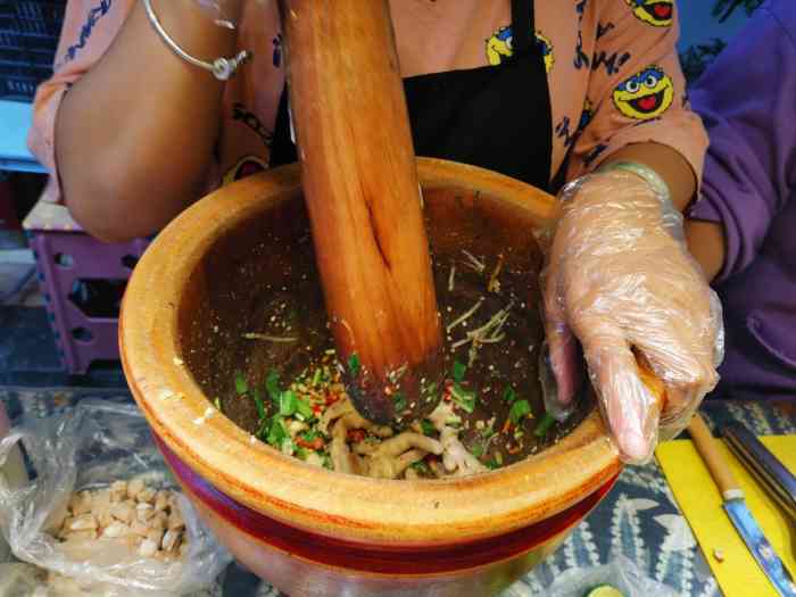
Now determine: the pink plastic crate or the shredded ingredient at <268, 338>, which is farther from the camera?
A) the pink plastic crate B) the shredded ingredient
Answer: A) the pink plastic crate
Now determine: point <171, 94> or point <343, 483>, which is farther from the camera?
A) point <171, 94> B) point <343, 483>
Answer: A) point <171, 94>
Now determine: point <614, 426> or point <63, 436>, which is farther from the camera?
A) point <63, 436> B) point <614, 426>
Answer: A) point <63, 436>
